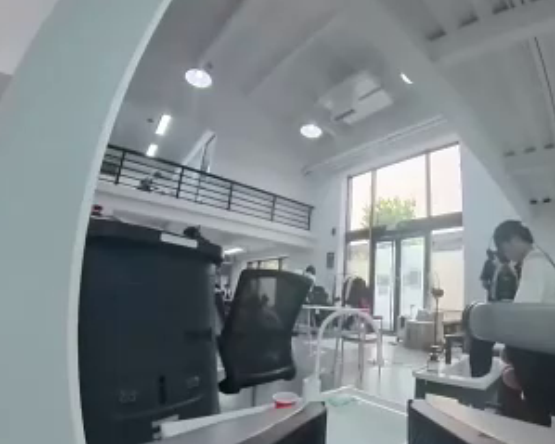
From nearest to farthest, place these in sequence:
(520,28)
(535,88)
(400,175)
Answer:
(520,28), (535,88), (400,175)

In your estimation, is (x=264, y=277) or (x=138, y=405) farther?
(x=264, y=277)

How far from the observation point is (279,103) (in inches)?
250.50

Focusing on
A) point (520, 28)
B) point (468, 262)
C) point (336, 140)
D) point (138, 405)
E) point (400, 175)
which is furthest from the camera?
point (336, 140)

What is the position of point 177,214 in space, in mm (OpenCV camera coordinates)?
(-2082, -175, 6021)

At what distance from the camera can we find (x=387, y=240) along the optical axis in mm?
5612

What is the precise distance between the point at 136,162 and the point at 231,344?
577.1 cm

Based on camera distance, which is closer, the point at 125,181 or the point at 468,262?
the point at 468,262

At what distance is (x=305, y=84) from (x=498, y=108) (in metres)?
4.313

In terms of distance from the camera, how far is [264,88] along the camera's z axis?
5955 millimetres

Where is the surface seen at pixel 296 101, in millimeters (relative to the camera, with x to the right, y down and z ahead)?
(322, -2698, 6207)

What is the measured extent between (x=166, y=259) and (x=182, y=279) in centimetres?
8.9

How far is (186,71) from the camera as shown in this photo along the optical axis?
5.718 m

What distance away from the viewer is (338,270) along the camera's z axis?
6.239 metres

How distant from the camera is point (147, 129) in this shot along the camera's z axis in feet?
20.719

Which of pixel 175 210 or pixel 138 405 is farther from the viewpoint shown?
pixel 175 210

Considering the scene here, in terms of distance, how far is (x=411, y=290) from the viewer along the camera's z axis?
490.9 cm

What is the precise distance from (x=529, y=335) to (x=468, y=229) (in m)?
5.133

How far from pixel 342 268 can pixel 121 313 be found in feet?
19.323

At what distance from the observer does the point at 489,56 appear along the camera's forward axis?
5.035 feet

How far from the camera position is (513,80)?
1.635 metres

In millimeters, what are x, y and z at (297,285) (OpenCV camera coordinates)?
(99, 328, 1448)

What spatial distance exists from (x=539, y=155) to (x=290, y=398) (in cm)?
349.2
